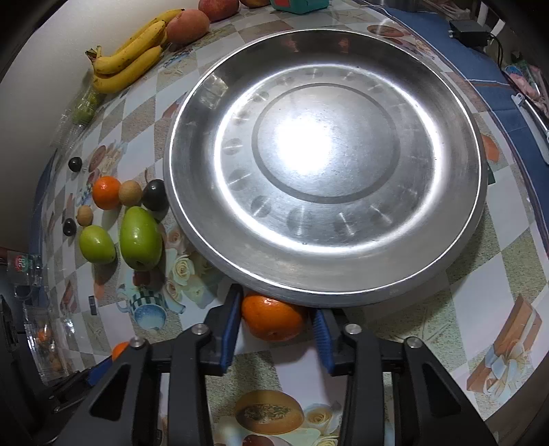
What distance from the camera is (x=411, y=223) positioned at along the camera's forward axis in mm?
116

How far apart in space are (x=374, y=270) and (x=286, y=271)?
0.049 meters

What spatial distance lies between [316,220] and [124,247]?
0.464 feet

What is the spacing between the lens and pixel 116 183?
0.170m

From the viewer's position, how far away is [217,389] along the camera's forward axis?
129 mm

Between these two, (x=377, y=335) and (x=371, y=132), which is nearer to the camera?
(x=377, y=335)

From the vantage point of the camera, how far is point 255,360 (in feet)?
0.421

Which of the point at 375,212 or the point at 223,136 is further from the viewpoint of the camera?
the point at 223,136

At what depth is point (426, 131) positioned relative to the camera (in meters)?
0.119

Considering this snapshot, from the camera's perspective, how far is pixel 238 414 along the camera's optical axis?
0.117 m

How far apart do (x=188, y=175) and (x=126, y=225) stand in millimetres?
64

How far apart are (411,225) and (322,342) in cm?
9.3

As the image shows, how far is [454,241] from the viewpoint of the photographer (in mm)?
81

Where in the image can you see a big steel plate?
(326,288)

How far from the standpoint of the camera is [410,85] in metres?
0.117

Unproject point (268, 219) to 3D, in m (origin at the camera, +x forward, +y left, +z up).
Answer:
(0.141, 0.004, 0.011)

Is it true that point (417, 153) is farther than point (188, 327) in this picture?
No

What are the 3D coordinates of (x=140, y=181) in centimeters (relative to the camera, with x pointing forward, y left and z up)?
(18.1, 13.8, 5.6)
